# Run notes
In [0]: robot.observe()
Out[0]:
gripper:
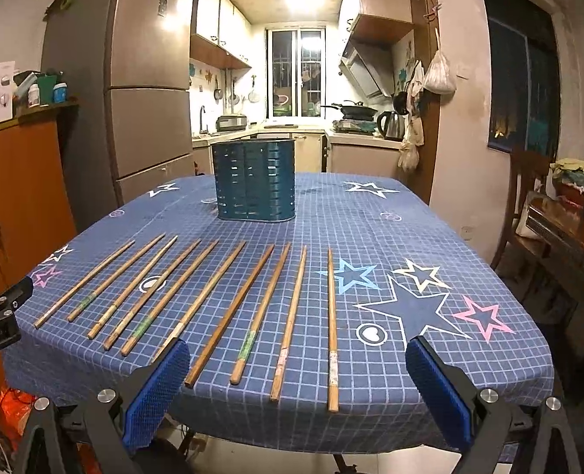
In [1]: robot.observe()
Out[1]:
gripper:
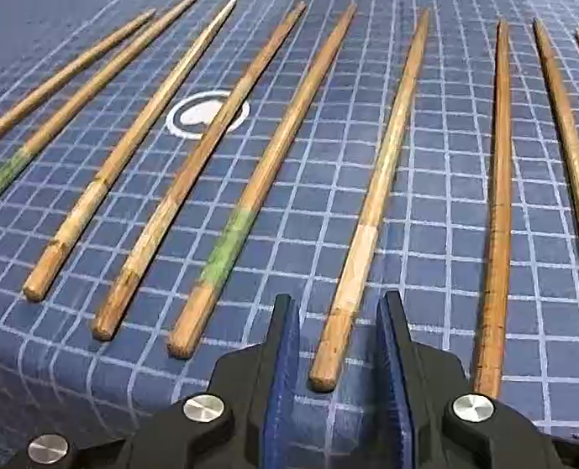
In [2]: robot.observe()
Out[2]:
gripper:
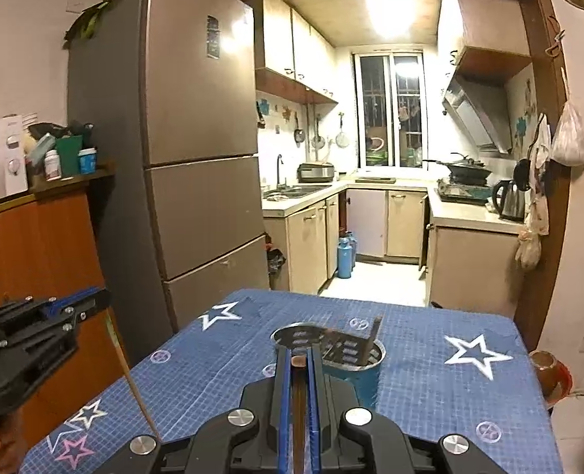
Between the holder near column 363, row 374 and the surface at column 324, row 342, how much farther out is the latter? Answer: 3.7 inches
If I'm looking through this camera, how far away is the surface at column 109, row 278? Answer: 42.5 inches
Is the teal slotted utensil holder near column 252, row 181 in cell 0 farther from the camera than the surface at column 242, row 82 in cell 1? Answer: yes
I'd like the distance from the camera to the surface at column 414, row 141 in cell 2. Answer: 126.8 inches
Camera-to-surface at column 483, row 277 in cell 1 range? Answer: 5.5 inches
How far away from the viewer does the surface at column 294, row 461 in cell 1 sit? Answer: 4.8 inches
